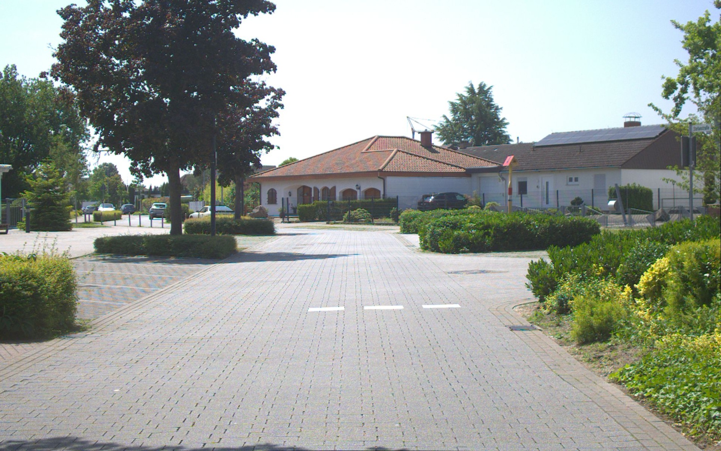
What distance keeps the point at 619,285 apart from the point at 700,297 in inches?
105

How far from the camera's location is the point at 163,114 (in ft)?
113

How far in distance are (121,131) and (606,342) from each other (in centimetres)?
2714

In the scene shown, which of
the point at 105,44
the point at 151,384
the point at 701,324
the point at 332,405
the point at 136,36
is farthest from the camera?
the point at 105,44

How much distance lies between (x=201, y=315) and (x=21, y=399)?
650cm

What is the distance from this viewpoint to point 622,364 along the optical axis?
11.3 meters

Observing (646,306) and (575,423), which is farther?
(646,306)

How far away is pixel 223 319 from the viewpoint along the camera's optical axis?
16054 mm

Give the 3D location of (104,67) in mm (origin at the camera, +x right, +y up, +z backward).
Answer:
(-6852, 4102, -34733)

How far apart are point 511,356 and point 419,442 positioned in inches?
170

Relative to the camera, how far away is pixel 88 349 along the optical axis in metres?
13.4

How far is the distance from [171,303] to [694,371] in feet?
34.7

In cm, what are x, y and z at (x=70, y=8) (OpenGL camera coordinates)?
(-792, 581, -3543)

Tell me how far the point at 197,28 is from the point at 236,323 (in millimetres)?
22266

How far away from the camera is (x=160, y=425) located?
28.7ft

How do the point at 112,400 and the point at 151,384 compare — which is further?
the point at 151,384

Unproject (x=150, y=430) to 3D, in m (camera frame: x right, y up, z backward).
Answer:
(-1.39, -1.39, -8.61)

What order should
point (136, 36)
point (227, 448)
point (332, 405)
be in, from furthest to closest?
point (136, 36), point (332, 405), point (227, 448)

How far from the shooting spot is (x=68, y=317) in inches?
596

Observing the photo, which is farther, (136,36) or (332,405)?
(136,36)

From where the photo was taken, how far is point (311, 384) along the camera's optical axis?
10.5m

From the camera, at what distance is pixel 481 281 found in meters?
21.4

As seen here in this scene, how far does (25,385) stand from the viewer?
10852 mm
